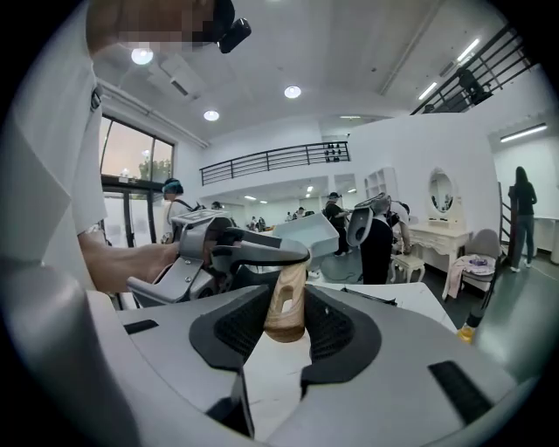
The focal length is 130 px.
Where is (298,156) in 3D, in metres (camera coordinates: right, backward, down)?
(0.485, -4.411, -2.384)

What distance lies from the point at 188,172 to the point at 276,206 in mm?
4003

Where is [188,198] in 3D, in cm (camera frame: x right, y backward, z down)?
(-379.4, -447.3, -97.1)

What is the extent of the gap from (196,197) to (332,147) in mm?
5740

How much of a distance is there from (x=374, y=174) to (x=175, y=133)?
664.0 cm

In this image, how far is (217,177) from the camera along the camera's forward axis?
195.77 inches

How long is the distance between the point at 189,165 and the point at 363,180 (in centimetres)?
628.4

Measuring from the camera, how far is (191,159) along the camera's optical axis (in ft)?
14.83

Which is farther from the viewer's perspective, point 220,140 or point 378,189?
point 220,140

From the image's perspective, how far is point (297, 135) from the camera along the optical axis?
4371 millimetres

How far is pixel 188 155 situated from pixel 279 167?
3793 millimetres

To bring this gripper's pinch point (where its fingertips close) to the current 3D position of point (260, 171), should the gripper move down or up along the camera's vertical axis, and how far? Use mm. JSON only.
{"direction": "up", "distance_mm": 1962}

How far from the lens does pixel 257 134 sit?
4.57m

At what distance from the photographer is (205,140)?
4.74 meters

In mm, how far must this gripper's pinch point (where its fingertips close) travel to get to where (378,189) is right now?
3255

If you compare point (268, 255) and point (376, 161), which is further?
point (376, 161)

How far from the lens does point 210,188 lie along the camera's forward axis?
5028mm

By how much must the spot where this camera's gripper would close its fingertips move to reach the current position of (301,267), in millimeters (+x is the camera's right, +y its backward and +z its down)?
(26, -37, -3)

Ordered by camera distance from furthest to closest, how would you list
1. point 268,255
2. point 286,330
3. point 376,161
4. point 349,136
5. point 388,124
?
point 349,136
point 376,161
point 388,124
point 268,255
point 286,330

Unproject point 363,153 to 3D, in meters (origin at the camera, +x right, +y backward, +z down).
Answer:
(2.193, -3.091, -1.948)

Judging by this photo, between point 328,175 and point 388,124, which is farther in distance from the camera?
point 328,175

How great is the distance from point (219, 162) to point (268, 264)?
6.04 meters

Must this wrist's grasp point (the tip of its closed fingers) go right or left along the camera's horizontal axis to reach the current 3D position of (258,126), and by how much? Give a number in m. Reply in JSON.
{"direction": "left", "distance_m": 1.059}

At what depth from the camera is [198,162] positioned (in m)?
4.91

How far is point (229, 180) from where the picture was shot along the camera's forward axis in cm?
486.4

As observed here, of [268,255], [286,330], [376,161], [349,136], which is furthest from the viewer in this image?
[349,136]

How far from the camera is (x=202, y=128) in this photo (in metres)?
4.14
